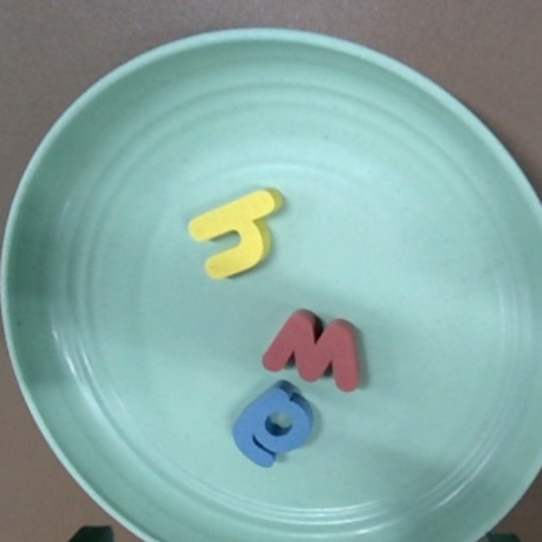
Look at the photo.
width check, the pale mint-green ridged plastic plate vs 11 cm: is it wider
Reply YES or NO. YES
